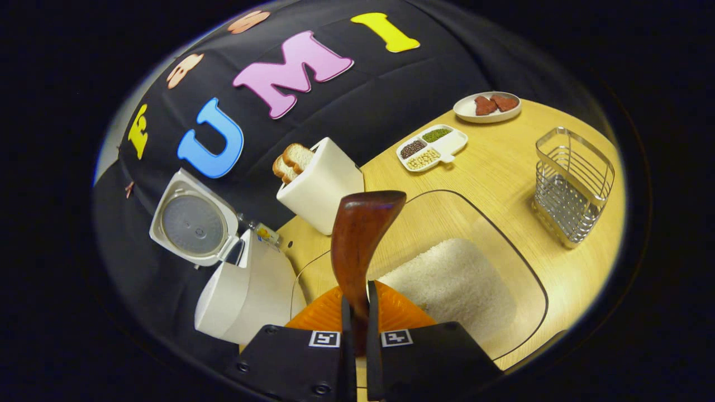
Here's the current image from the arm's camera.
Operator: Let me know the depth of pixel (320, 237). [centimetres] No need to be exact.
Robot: The camera is 45 centimetres from pixel (320, 237).
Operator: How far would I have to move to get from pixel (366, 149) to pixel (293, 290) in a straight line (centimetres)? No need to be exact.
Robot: Straight line: 55 centimetres.
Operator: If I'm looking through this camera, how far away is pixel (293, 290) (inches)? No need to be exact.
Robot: That's 10 inches.
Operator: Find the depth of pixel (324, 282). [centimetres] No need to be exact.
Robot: Somewhere near 32 centimetres.
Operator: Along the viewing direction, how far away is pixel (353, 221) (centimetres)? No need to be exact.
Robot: Maybe 8 centimetres.
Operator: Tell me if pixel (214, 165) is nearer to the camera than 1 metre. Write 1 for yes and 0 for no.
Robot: 1
